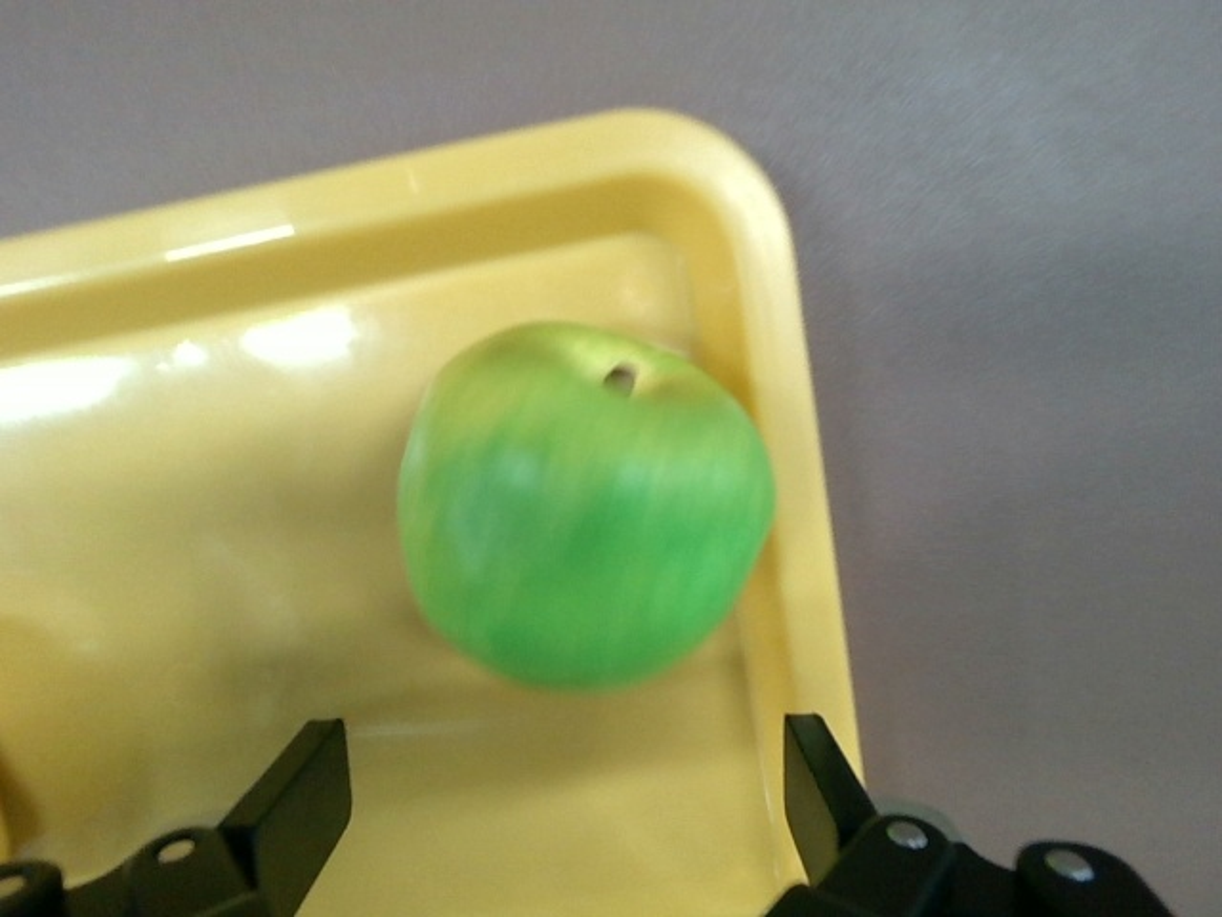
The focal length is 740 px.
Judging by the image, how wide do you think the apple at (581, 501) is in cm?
7.5
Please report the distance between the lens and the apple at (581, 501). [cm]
13.6
